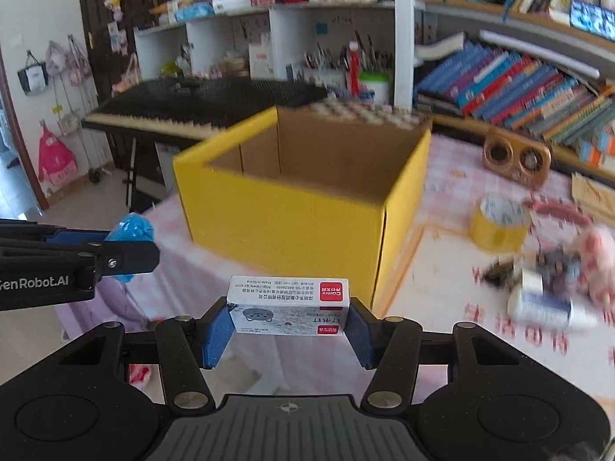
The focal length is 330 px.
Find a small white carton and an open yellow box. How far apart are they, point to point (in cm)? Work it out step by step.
Small white carton: pixel (288, 306), depth ≈ 12.5 cm
Open yellow box: pixel (299, 202), depth ≈ 27.8 cm
Offset across the image ≈ 5.2 cm
Depth offset = 27.8 − 12.5 = 15.3 cm
Straight-line distance = √(offset across the image² + depth offset²) = √(5.2² + 15.3²) = 16.2 cm
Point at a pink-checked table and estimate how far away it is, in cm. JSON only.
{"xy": [448, 186], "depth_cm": 50.0}
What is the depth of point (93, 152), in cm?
228.0
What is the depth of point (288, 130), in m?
0.494
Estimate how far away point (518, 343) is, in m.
0.252
